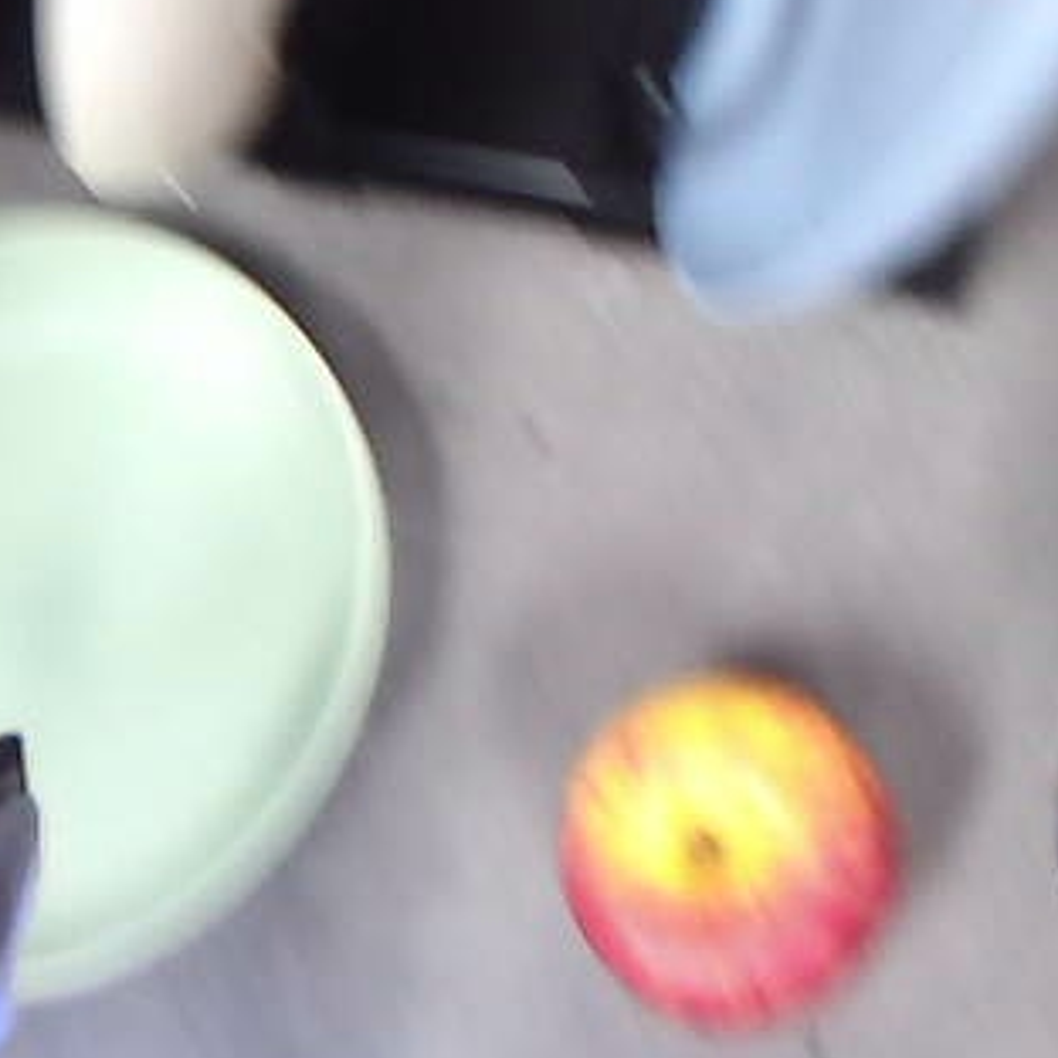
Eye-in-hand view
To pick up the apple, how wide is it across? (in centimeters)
6.7 cm
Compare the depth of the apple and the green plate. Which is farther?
the green plate
